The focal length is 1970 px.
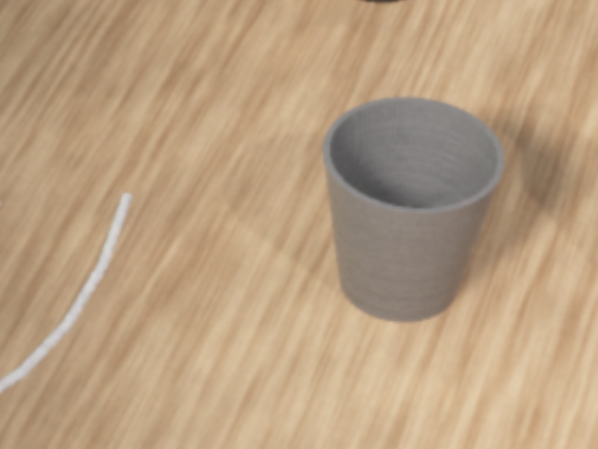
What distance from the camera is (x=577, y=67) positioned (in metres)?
1.04

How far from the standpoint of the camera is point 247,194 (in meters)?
0.95

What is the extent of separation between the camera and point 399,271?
2.826 ft

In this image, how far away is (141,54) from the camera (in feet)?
3.38
